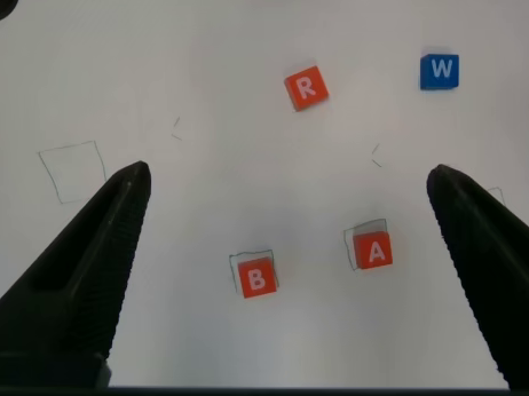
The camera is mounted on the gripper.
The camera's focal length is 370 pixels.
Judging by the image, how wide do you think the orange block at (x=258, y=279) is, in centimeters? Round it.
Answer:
3 cm
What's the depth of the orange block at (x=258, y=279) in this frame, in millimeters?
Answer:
327 mm
